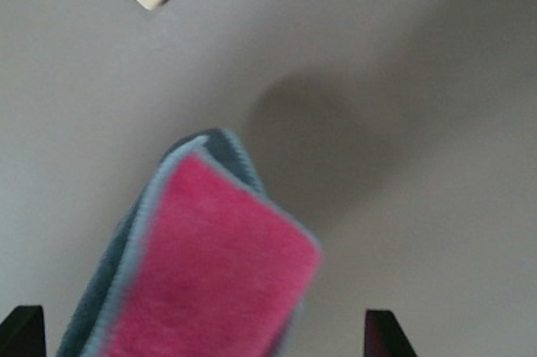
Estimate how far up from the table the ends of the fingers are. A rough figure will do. Around 30 cm
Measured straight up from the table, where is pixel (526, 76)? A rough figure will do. Around 0 cm
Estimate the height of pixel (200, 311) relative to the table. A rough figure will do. Around 27 cm
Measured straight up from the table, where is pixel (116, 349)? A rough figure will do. Around 29 cm
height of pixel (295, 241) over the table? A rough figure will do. Around 23 cm
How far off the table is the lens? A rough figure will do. Around 42 cm
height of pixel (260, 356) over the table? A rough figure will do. Around 27 cm
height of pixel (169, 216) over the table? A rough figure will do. Around 24 cm
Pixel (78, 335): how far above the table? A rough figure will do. Around 28 cm
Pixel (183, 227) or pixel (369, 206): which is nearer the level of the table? Pixel (369, 206)
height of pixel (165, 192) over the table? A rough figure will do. Around 24 cm
